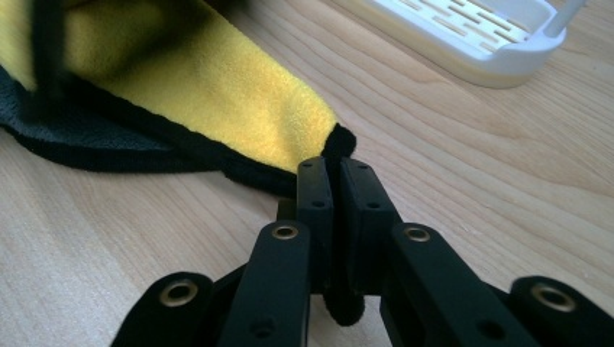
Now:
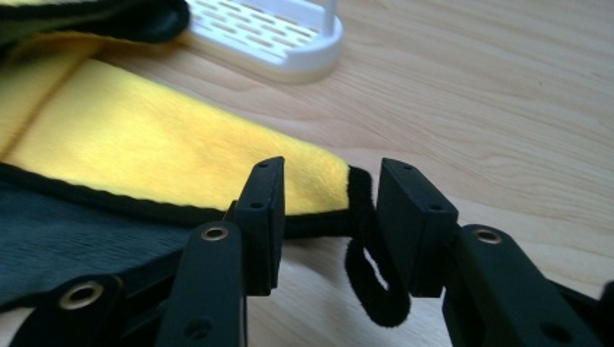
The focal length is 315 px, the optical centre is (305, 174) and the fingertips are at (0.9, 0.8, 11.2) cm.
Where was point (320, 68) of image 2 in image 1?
[524, 74]
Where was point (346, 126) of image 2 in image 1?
[555, 155]
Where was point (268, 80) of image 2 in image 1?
[453, 75]
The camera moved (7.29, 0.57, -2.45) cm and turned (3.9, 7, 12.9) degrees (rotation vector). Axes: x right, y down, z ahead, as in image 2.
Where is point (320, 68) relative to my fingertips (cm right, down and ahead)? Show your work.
Same point in image 1: (524, 74)
Lens distortion: small
Without the rotation = (524, 74) rotated by (-3.9, -7, -12.9) degrees = (445, 65)
Shift in x = 445 − 320 = 125 px
Pixels from centre = 445 − 305 = 140 px
Depth = (focal length × move right − pixels from centre × move ahead) ÷ shift = (315 × 7.29 − 140 × (-2.45)) ÷ 125 = (2296.35 − (-343)) ÷ 125 = 2639.35 ÷ 125 = 21.1 cm
Right of the camera = (x − centre x) × depth ÷ focal length = (320 − 305) × 21.1 ÷ 315 = 1.0 cm
Down from the camera = (y − centre y) × depth ÷ focal length = (68 − 174) × 21.1 ÷ 315 = -7.1 cm
Offset = (right, down, depth) − fingertips = (1.0, -7.1, 21.1) − (0.9, 0.8, 11.2) = (0.1, -7.9, 9.9) cm
Would the fingertips close on that exact spot? no
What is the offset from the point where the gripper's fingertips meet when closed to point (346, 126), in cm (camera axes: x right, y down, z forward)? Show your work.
Same point in image 1: (555, 155)
Lens distortion: small
Without the rotation = (555, 155) rotated by (-3.9, -7, -12.9) degrees = (489, 131)
Shift in x = 489 − 346 = 143 px
Pixels from centre = 489 − 305 = 184 px
Depth = (focal length × move right − pixels from centre × move ahead) ÷ shift = (315 × 7.29 − 184 × (-2.45)) ÷ 143 = (2296.35 − (-450.8)) ÷ 143 = 2747.15 ÷ 143 = 19.2 cm
Right of the camera = (x − centre x) × depth ÷ focal length = (346 − 305) × 19.2 ÷ 315 = 2.5 cm
Down from the camera = (y − centre y) × depth ÷ focal length = (126 − 174) × 19.2 ÷ 315 = -2.9 cm
Offset = (right, down, depth) − fingertips = (2.5, -2.9, 19.2) − (0.9, 0.8, 11.2) = (1.6, -3.7, 8.0) cm
Would the fingertips close on that exact spot? no
